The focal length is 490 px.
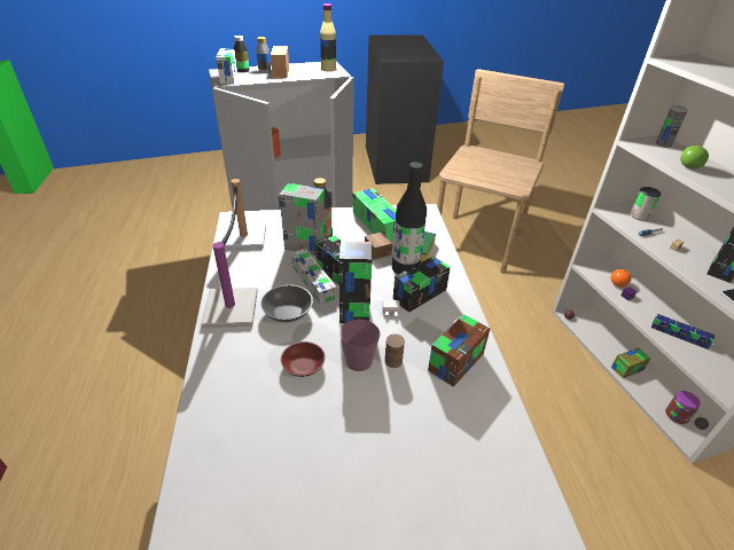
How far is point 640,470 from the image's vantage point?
5.555ft

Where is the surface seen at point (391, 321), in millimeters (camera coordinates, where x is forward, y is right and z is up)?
(1155, 58, -110)

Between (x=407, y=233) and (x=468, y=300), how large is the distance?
0.227m

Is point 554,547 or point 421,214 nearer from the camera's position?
point 554,547

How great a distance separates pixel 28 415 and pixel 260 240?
120.2 centimetres

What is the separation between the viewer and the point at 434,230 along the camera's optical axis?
1.457 metres

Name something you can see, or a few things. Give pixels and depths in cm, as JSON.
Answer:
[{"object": "box", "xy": [313, 276], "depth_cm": 121.2}, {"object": "bowl", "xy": [287, 303], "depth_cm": 118.7}]

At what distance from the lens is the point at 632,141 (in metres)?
1.748

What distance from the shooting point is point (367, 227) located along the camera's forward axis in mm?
1456

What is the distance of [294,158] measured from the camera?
2.046 metres

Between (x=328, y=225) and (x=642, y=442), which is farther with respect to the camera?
(x=642, y=442)

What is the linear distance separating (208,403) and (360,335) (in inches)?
13.22

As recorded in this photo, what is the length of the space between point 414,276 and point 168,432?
1159 millimetres

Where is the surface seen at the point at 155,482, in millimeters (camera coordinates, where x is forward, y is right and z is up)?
(1608, -695, -684)

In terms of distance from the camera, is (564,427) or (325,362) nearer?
(325,362)

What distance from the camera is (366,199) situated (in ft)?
4.754

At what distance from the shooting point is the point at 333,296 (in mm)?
1199

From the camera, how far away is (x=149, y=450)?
5.566 ft
